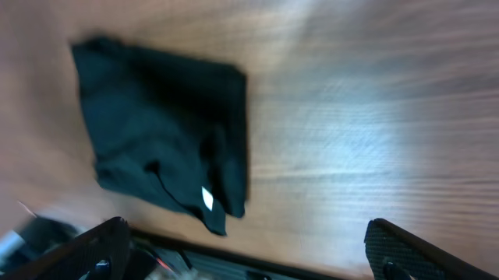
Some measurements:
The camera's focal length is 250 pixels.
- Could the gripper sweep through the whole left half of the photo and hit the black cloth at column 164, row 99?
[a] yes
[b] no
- [a]
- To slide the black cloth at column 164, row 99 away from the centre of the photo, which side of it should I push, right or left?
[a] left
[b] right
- [b]
